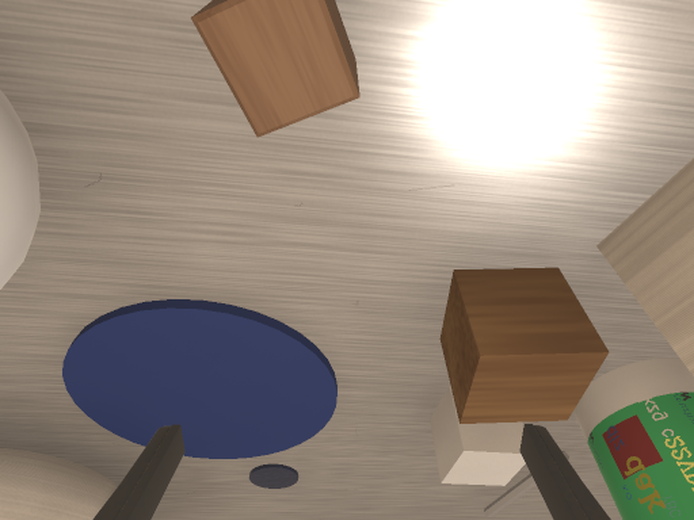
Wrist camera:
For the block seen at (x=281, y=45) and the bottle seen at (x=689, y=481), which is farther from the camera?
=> the bottle
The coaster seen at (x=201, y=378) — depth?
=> about 157 millimetres
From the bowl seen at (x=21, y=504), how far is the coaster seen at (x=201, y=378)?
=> about 75 millimetres
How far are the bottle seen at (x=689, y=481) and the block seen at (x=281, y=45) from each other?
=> about 169 millimetres
